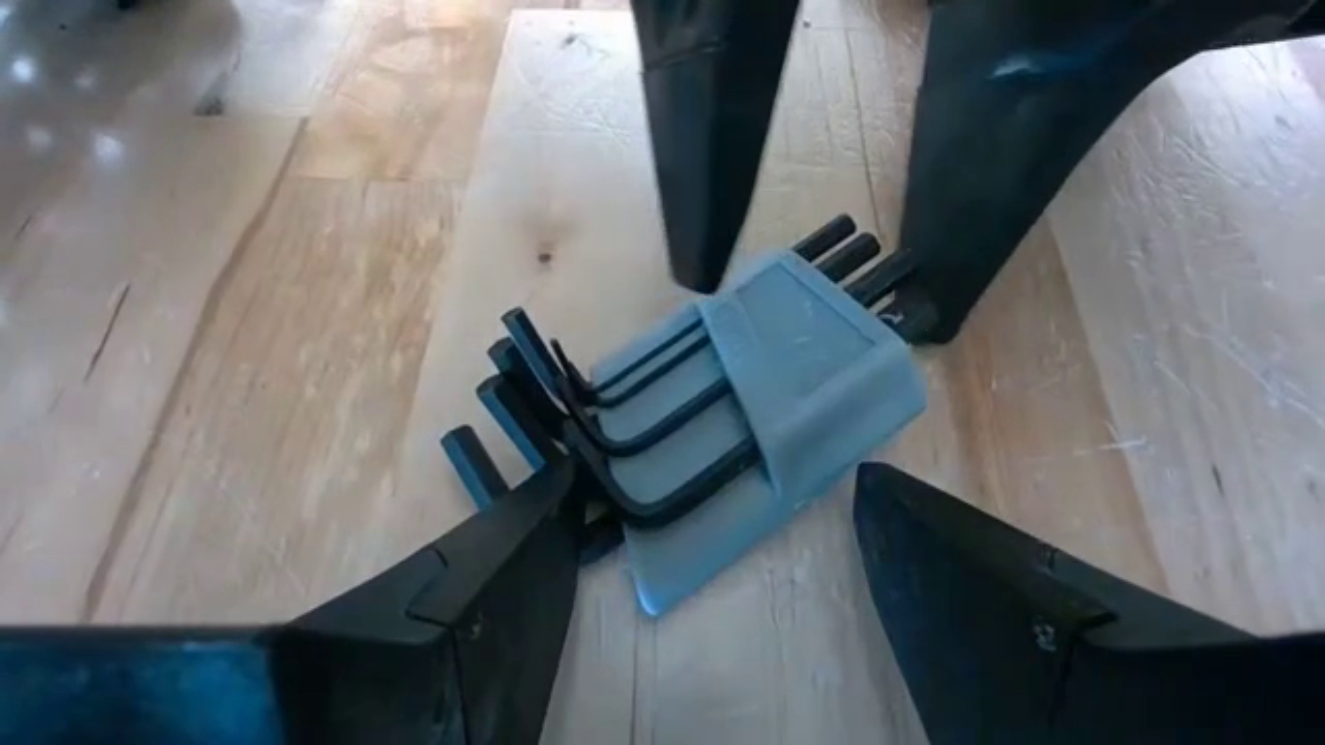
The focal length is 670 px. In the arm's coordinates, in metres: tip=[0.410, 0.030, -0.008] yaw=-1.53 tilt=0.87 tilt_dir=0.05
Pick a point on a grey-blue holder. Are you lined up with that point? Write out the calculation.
Grey-blue holder: at (798, 385)
Spot straight below the gripper: (728, 495)
Gap right in the image ≈ 0.011 m
Gap up in the image ≈ 0.013 m
Image right, in the arm's axes = (cos(yaw), sin(yaw)) = (cos(-1.53), sin(-1.53)) = (0.041, -0.999)
Image up, in the arm's axes = (-sin(yaw), cos(yaw)) = (0.999, 0.041)
Move = gap right · image right + gap up · image up = 0.011 · (0.041, -0.999) + 0.013 · (0.999, 0.041) = (0.013, -0.010) m
Target = tip + move = (0.410, 0.030) + (0.013, -0.010) = (0.423, 0.020) m
Distance to move = √(0.013² + (-0.010)²) = 0.016 m
Lined up (within 0.02 m)? 0.016 < 0.02, so yes
